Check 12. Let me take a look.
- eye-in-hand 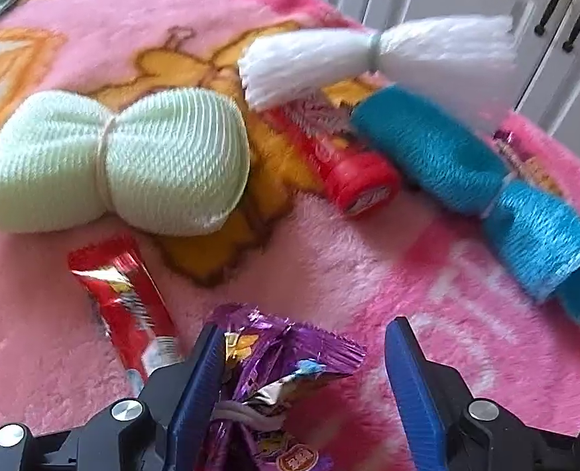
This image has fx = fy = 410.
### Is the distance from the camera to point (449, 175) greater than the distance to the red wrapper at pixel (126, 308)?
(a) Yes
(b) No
(a) Yes

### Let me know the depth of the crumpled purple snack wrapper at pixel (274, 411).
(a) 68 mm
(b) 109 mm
(b) 109 mm

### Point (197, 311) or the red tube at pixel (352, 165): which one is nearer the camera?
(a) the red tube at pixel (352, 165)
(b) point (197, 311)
(b) point (197, 311)

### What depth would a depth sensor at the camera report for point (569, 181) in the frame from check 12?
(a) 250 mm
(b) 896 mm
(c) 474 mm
(a) 250 mm

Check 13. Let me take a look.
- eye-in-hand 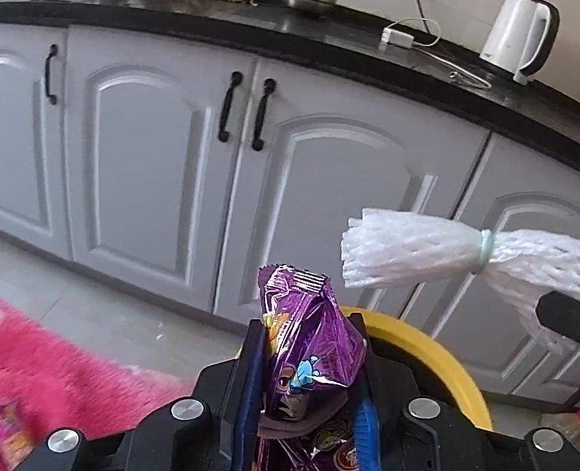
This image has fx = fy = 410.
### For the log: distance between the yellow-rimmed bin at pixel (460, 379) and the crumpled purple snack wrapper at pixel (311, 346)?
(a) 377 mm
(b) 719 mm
(a) 377 mm

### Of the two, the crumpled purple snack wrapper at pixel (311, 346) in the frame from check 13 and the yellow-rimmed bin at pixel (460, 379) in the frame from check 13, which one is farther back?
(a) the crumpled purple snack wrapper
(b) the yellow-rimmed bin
(b) the yellow-rimmed bin

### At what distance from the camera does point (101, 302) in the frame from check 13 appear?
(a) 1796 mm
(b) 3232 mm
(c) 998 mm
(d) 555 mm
(c) 998 mm

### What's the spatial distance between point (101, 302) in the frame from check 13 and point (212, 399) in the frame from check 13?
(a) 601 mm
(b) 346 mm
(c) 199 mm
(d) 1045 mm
(d) 1045 mm

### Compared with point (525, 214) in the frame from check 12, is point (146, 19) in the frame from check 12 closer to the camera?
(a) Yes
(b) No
(b) No

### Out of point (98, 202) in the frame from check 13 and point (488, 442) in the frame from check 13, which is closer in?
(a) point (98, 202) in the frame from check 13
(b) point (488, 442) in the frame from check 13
(b) point (488, 442) in the frame from check 13

